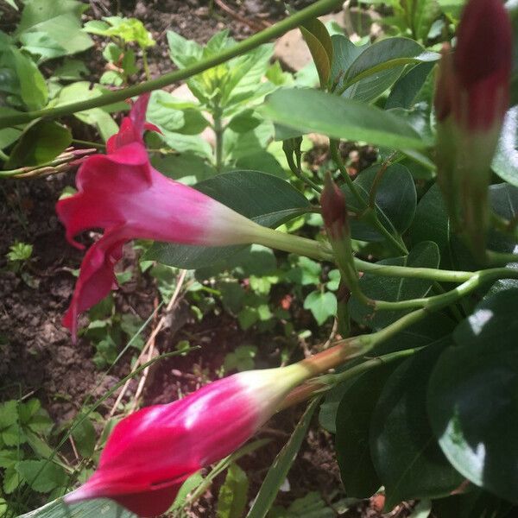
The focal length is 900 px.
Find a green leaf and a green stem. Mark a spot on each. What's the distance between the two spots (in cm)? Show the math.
Green leaf: pixel (409, 434), depth ~ 22.6 cm
Green stem: pixel (344, 172), depth ~ 25.4 cm
Offset across the image ~ 7.0 cm
Depth offset = 25.4 - 22.6 = 2.8 cm
Distance = sqrt(offset across the image**2 + depth offset**2) = sqrt(7.0**2 + 2.8**2) = 7.5 cm
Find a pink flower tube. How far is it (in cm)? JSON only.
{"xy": [135, 211], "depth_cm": 20.6}
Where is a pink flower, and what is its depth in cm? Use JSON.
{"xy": [184, 439], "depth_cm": 19.7}
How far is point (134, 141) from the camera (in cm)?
20.5
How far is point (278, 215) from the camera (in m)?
0.25
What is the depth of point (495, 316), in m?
0.21
